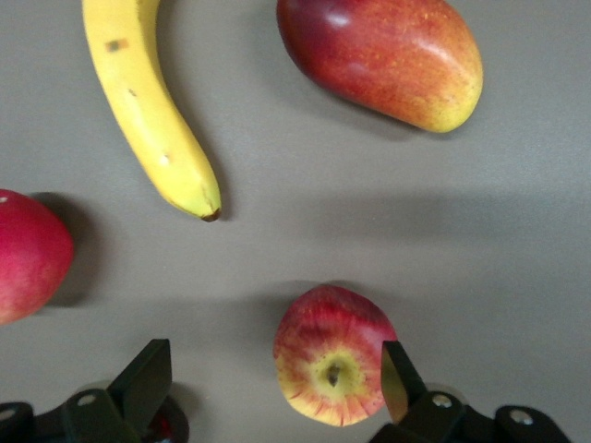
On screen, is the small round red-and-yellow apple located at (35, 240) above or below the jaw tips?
Above.

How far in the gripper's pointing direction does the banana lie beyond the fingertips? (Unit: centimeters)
About 4.4 cm.

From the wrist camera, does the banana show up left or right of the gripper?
Left.

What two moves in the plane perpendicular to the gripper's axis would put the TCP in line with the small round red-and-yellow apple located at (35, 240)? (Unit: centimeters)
Left: 13.9 cm and up: 5.0 cm.

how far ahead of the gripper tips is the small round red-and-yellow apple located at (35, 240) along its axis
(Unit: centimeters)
About 4.1 cm.

